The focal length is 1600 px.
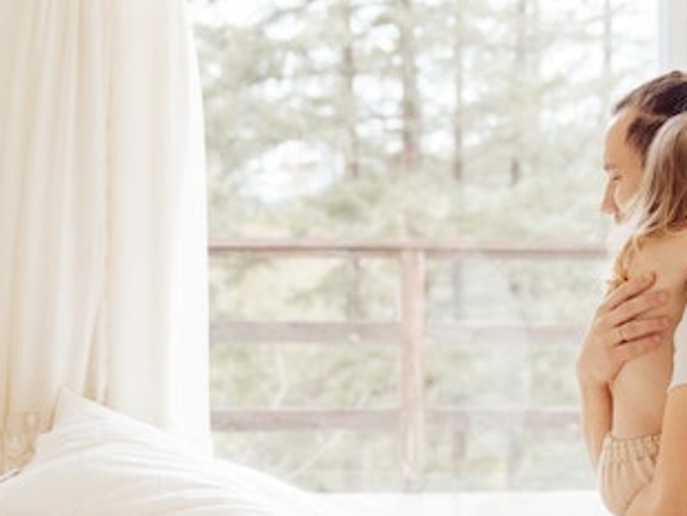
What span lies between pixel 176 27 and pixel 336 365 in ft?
2.87

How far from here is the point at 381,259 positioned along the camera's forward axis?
12.4 feet

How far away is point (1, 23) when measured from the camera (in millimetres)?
3519

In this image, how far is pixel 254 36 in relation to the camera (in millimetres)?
3769

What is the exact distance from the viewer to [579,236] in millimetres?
3846

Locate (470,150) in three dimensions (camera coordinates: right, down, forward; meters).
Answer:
(0.30, -0.26, 3.81)

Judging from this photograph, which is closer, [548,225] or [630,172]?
[630,172]

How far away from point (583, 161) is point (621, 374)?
2006mm

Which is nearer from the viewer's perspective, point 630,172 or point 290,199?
point 630,172

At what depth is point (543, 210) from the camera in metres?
3.83

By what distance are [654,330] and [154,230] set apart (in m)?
1.78

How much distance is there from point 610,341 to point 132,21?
1.87m

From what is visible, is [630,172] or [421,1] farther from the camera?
[421,1]

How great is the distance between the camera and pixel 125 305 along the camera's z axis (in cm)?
343

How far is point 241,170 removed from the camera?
377 centimetres

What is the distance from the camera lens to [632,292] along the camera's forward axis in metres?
1.88

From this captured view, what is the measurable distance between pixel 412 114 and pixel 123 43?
732 millimetres

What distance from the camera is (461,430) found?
12.4 ft

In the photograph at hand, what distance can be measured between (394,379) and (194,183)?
2.28 feet

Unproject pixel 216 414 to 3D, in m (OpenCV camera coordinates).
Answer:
(-0.30, 0.37, 3.74)

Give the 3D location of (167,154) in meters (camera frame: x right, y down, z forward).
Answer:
(-0.38, -0.22, 3.45)
